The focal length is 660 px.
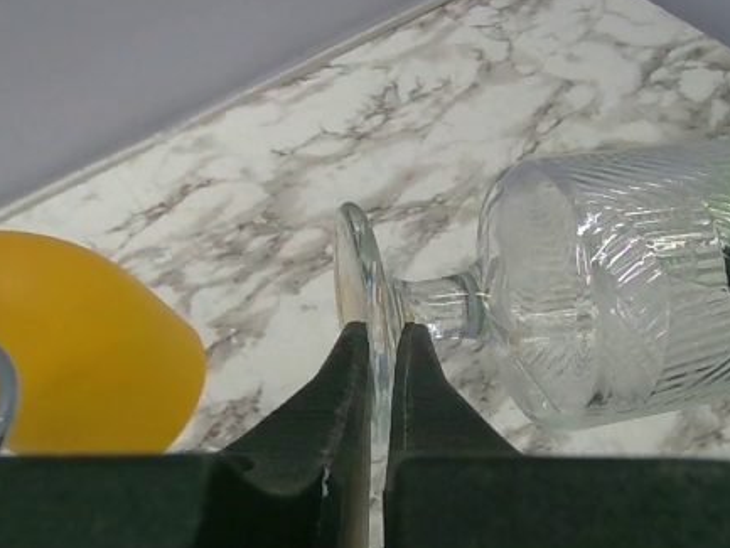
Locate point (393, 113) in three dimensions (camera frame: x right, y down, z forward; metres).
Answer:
(0.029, -0.159, 0.651)

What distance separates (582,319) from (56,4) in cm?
53.6

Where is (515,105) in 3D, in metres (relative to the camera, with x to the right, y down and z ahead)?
(0.149, -0.168, 0.643)

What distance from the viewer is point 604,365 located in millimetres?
142

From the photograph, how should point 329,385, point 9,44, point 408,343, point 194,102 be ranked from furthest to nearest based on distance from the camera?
point 194,102, point 9,44, point 408,343, point 329,385

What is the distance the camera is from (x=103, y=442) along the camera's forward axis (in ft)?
0.84

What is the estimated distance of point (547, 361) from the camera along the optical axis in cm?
14.8

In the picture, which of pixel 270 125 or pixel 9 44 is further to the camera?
pixel 270 125

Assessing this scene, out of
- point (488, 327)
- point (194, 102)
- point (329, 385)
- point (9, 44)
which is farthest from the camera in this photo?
point (194, 102)

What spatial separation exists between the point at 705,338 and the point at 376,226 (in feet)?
1.45

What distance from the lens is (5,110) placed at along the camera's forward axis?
570mm

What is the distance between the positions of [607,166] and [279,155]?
1.655ft

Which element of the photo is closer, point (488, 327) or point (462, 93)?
point (488, 327)

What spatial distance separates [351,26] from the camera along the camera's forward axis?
2.376ft

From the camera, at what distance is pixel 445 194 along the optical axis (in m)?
0.59

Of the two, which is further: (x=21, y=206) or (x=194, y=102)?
(x=194, y=102)

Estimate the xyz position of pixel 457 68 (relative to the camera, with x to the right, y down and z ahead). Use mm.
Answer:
(98, -216, 682)

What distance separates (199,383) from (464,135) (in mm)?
414

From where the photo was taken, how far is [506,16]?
0.73 metres

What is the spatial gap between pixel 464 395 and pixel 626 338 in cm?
34.7

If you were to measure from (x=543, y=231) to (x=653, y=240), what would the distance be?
0.02m

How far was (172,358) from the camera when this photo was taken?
0.28 m

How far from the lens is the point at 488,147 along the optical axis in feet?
2.02
